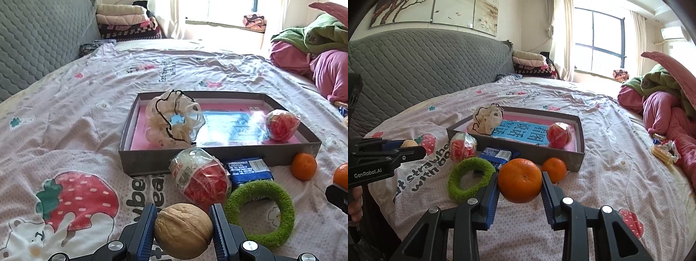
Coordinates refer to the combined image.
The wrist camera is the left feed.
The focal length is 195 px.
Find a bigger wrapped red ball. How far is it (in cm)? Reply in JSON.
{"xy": [201, 179], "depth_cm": 18.1}
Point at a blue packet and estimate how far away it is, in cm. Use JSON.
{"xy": [247, 170], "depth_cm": 22.1}
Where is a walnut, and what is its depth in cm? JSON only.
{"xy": [183, 232], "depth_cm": 9.4}
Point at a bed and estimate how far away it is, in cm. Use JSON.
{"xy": [61, 130], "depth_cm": 31.2}
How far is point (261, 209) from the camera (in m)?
0.21
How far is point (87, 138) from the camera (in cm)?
31.1
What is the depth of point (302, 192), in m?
0.22
